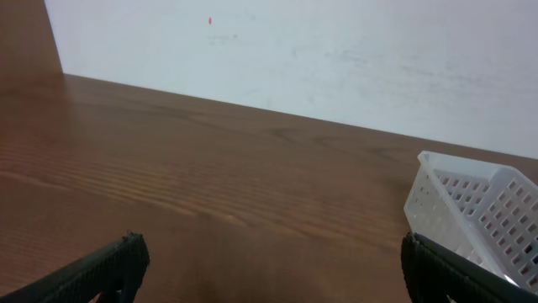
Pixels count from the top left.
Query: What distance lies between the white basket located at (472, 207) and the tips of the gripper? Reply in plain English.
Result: The distance from the fingertips to the white basket located at (472, 207) is 396 mm.
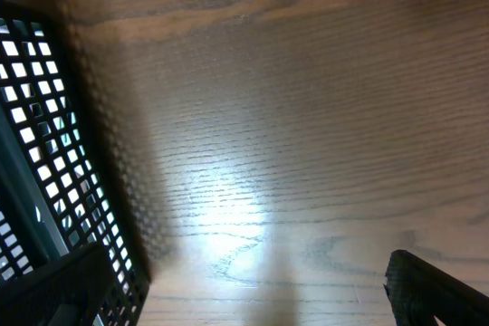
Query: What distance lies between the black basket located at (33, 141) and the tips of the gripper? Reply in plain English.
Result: The distance from the fingertips to the black basket located at (33, 141) is 159 mm.
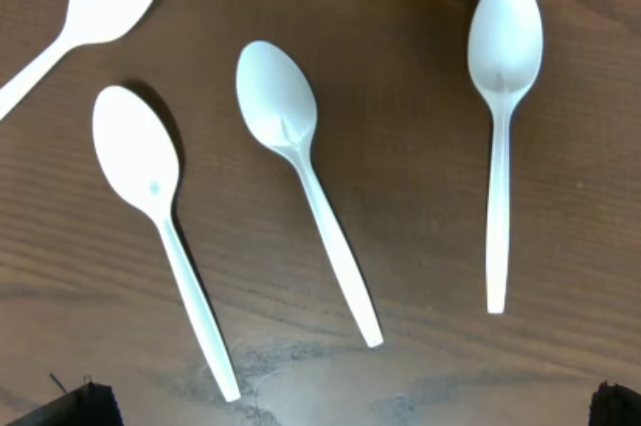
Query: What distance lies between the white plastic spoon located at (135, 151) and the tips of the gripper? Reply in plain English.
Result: The distance from the fingertips to the white plastic spoon located at (135, 151) is 205 mm.
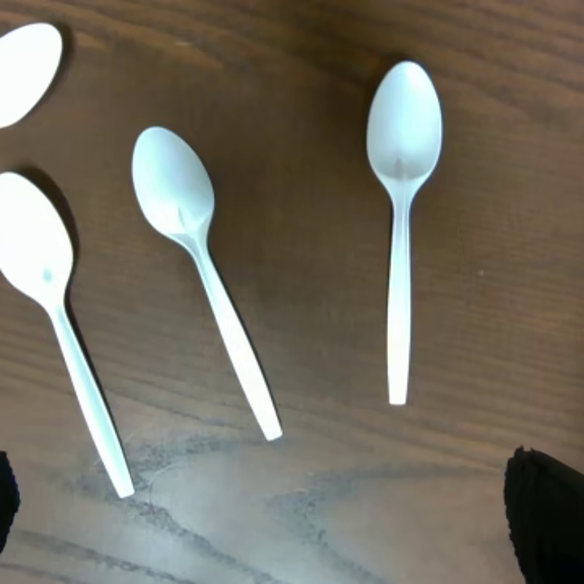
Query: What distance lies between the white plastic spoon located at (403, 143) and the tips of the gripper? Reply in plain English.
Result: The distance from the fingertips to the white plastic spoon located at (403, 143) is 211 mm.
